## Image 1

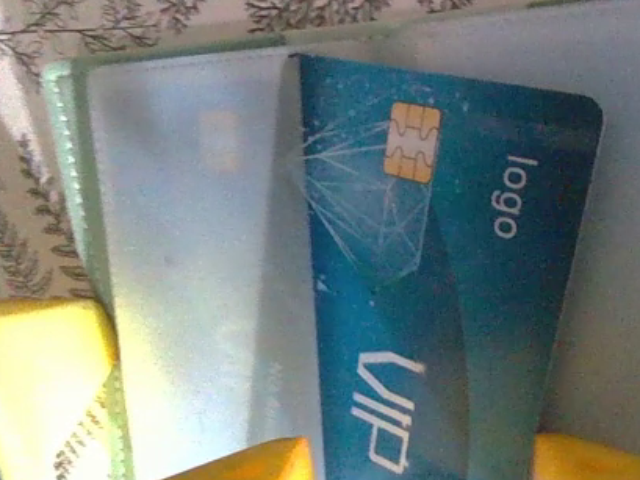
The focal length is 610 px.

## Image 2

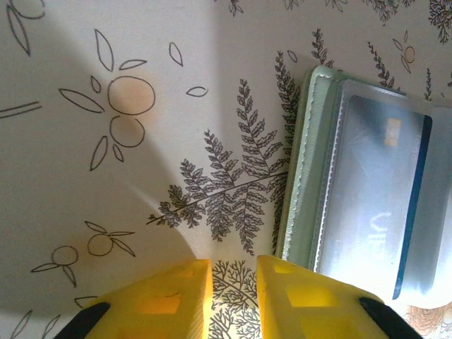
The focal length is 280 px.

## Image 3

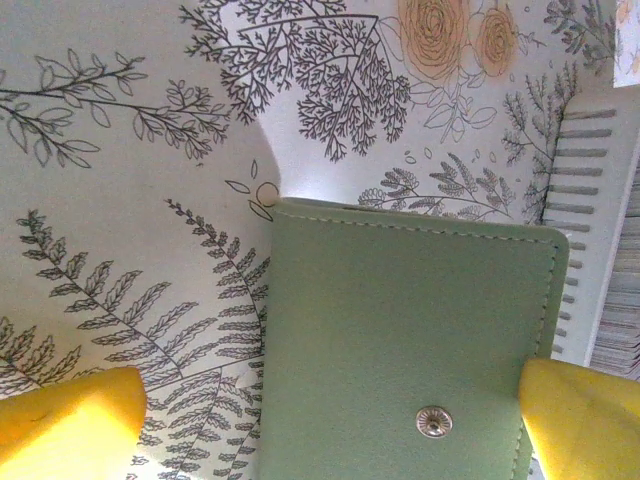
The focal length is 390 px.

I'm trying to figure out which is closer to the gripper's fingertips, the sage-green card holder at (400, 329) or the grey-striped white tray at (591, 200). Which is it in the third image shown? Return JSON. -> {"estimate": "sage-green card holder"}
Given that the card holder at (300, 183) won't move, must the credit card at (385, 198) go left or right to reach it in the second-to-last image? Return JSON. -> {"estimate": "left"}
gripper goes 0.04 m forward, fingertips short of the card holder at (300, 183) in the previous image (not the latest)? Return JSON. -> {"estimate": false}
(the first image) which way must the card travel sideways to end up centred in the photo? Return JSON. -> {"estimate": "left"}
